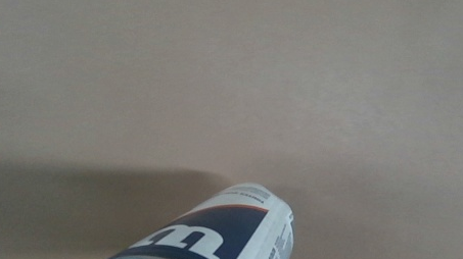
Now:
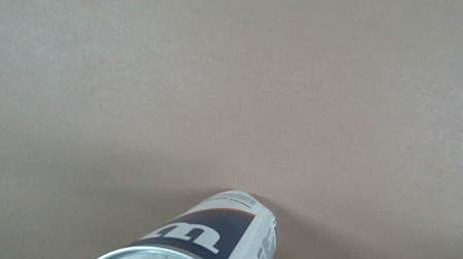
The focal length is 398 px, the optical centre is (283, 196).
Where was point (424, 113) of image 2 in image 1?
[297, 185]
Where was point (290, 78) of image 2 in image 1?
[179, 160]
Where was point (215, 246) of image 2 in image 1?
moved
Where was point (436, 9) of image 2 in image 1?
[305, 98]
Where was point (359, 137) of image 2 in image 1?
hidden
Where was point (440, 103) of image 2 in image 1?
[309, 176]
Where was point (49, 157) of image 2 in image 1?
out of view
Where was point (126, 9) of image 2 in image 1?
out of view
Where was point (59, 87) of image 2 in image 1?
out of view
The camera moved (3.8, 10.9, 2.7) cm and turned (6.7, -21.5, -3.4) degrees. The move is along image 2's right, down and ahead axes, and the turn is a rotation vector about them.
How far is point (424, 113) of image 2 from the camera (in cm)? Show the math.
In image 1: (297, 185)
Lens distortion: small
With the camera's turn undone = (297, 185) rotated by (-6.7, 21.5, 3.4) degrees = (456, 239)
Parallax in y = 239 − 113 = 126 px
Pixels from centre = 239 − 196 = 43 px
Depth = (focal length × move down − pixels from centre × move ahead) / parallax = (398 × 10.9 − 43 × 2.7) / 126 = (4338.2 − 116.1) / 126 = 4222.1 / 126 = 33.5 cm
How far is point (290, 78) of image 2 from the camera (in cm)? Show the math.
In image 1: (179, 160)
Lens distortion: small
With the camera's turn undone = (179, 160) rotated by (-6.7, 21.5, 3.4) degrees = (332, 206)
Parallax in y = 206 − 78 = 128 px
Pixels from centre = 206 − 196 = 10 px
Depth = (focal length × move down − pixels from centre × move ahead) / parallax = (398 × 10.9 − 10 × 2.7) / 128 = (4338.2 − 27) / 128 = 4311.2 / 128 = 33.7 cm
